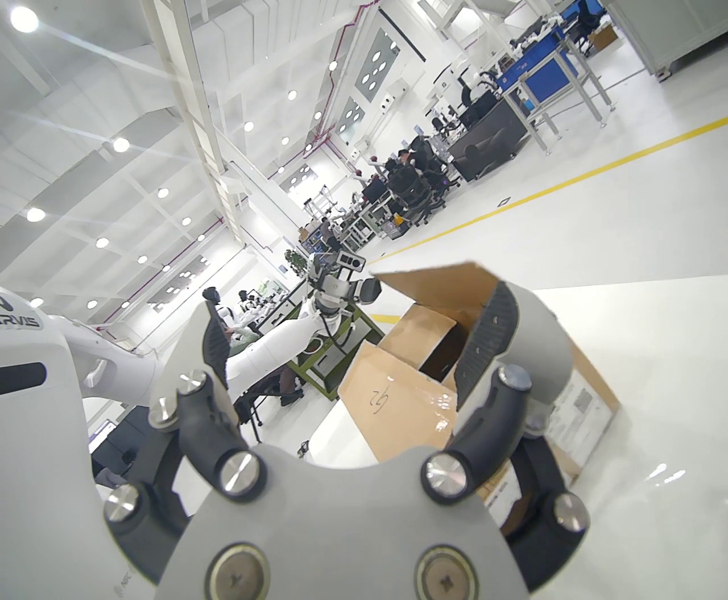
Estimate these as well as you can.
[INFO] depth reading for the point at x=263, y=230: 6.4m.
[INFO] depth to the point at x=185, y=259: 6.4m.
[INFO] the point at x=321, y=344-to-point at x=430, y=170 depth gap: 2.3m.
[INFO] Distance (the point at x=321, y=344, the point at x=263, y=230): 5.1m.
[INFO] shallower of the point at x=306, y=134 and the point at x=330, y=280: The point at x=330, y=280.
